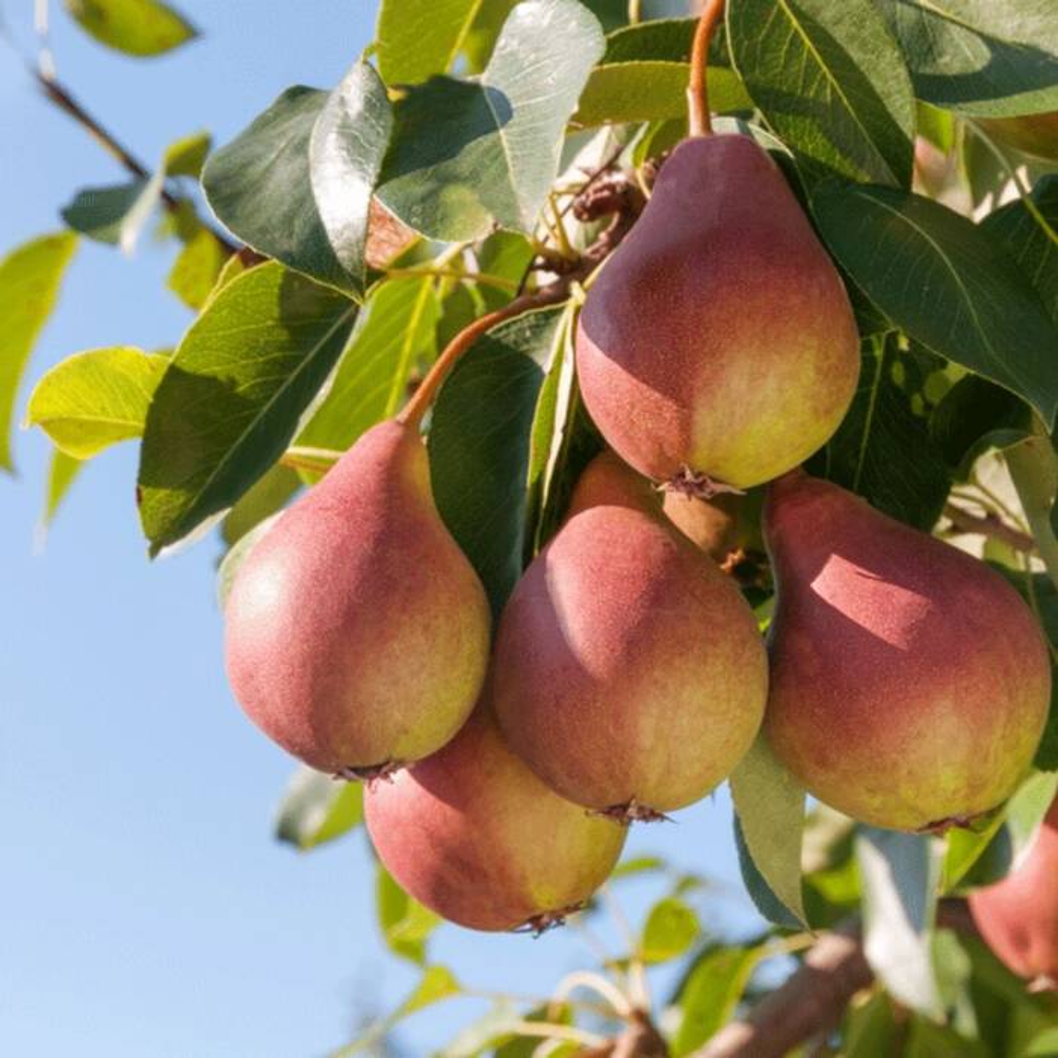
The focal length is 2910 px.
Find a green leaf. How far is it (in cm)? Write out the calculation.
Location: (491, 445)
Edges: (494, 611), (510, 321)
Size in the image = √((510 − 494)² + (611 − 321)²) = 290 px
Actual size ≈ 7.0 cm
Depth = focal length × actual size ÷ size in the image = 2910 × 7.0 ÷ 290 = 70.2 cm
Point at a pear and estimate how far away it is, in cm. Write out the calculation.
Location: (626, 659)
Edges: (602, 457), (650, 816)
Size in the image = √((650 − 602)² + (816 − 457)²) = 362 px
Actual size ≈ 7.7 cm
Depth = focal length × actual size ÷ size in the image = 2910 × 7.7 ÷ 362 = 61.9 cm
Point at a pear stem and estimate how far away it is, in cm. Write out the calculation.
Location: (467, 340)
Edges: (398, 416), (563, 281)
Size in the image = √((563 − 398)² + (416 − 281)²) = 213 px
Actual size ≈ 5.2 cm
Depth = focal length × actual size ÷ size in the image = 2910 × 5.2 ÷ 213 = 71.0 cm
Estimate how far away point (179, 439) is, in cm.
72.3
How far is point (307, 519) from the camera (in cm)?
64.5
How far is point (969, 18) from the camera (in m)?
0.661
